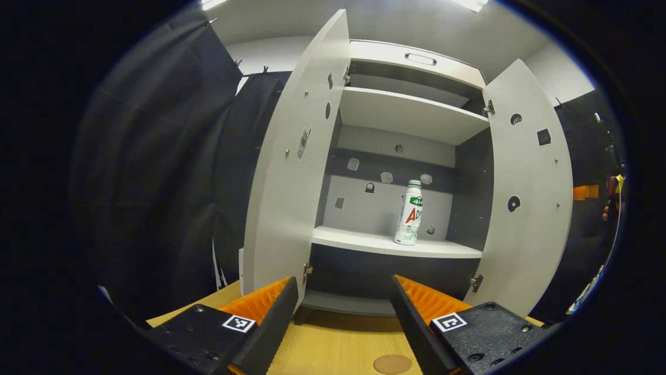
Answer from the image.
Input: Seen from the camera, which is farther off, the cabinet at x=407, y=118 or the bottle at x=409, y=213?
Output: The cabinet, I'd say.
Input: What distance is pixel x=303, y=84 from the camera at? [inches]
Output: I'd say 8.0 inches.
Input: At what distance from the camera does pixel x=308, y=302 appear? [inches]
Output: Around 16.2 inches.
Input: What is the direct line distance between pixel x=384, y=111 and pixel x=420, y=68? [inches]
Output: Somewhere around 8.5 inches.
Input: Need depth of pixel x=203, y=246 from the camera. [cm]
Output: Estimated at 70.1 centimetres.
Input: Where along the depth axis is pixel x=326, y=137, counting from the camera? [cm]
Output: Estimated at 38.5 centimetres.
